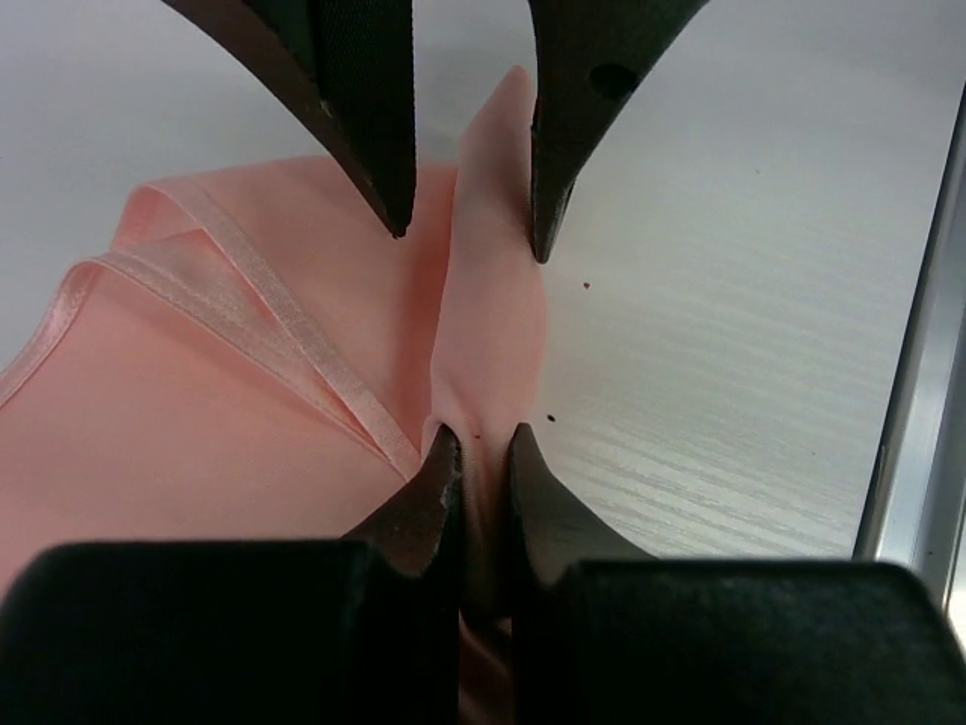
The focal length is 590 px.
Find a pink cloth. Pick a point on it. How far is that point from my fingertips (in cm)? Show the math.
Where the fingertips would meet: at (484, 439), depth ≈ 14.9 cm
Pink cloth: at (246, 373), depth ≈ 18.3 cm
Forward = object depth − fingertip depth = 18.3 − 14.9 = 3.4 cm
Right of the fingertips ≈ -7.4 cm
Down from the fingertips ≈ -1.6 cm
Total distance = √(forward² + right² + down²) = √(3.4² + (-7.4)² + (-1.6)²) = 8.3 cm
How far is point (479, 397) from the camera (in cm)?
15.0
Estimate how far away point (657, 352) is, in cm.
17.7
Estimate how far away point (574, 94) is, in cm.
9.4
